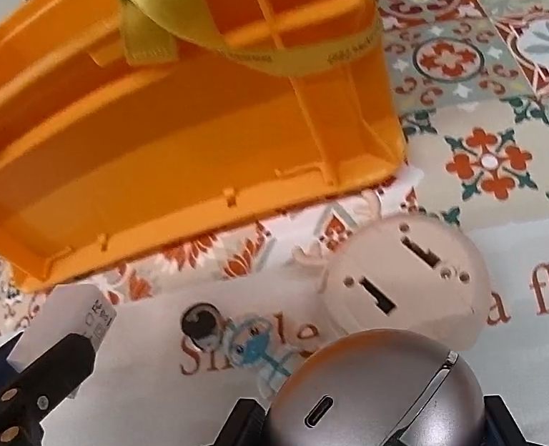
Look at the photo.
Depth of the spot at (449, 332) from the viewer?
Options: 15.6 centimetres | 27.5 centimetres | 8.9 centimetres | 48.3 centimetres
15.6 centimetres

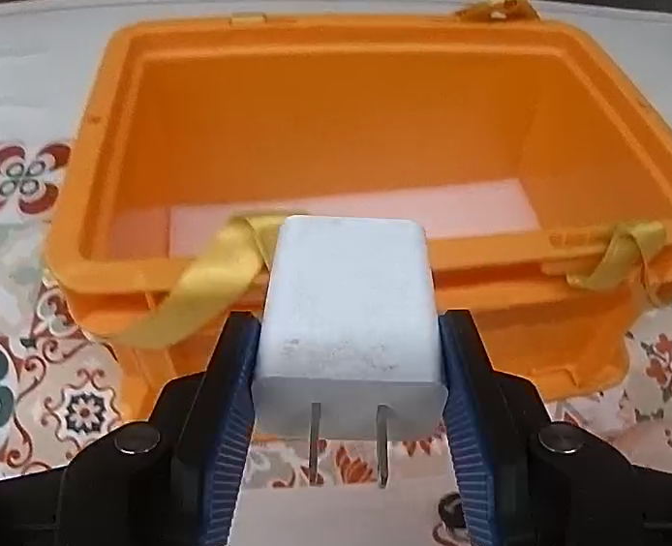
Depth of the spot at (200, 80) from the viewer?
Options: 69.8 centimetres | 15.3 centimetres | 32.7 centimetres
32.7 centimetres

